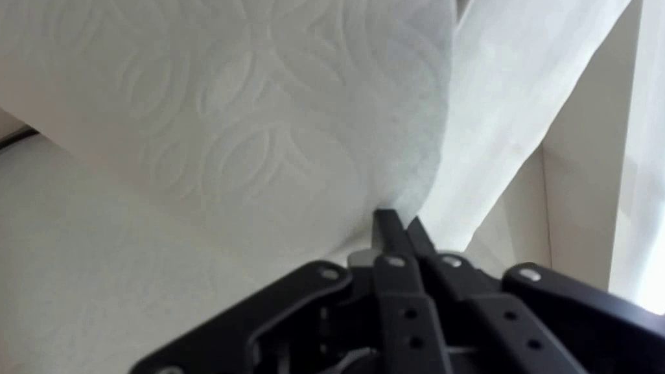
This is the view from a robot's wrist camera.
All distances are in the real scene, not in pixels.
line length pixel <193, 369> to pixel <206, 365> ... 0.1 inches
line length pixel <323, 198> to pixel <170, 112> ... 2.3 inches
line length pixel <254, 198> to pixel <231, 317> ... 2.6 inches
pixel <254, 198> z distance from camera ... 6.4 inches
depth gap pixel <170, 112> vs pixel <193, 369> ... 2.5 inches
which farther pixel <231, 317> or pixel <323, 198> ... Pixel <323, 198>
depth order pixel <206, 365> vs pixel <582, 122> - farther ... Pixel <582, 122>
